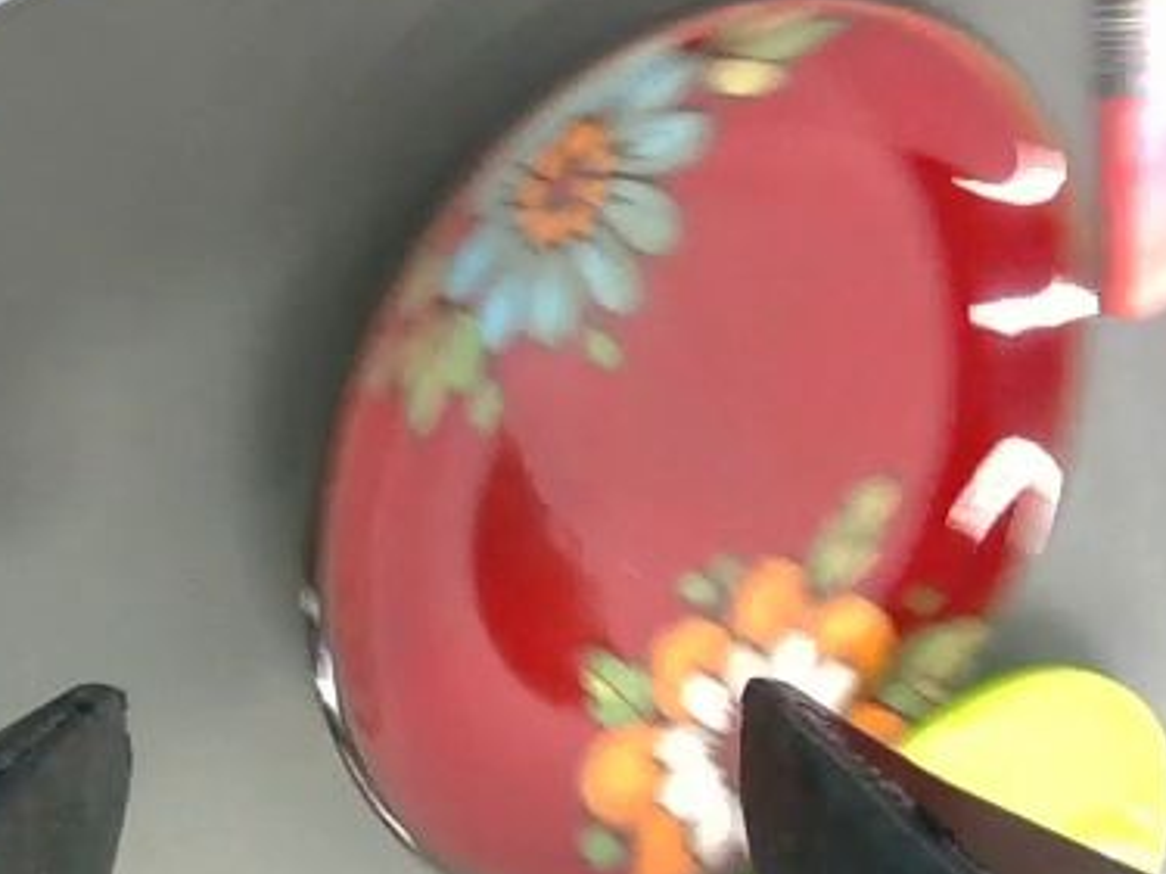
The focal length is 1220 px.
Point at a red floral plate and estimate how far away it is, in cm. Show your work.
Location: (710, 399)
Edge pixels: (452, 873), (941, 27)
Apparent size = sqrt((941 - 452)^2 + (873 - 27)^2) = 977 px
True size: about 15.2 cm
Depth = focal length * true size / apparent size = 1220 * 15.2 / 977 = 19.0 cm
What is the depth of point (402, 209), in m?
0.17
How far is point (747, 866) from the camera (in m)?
0.24
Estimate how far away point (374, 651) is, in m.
0.18
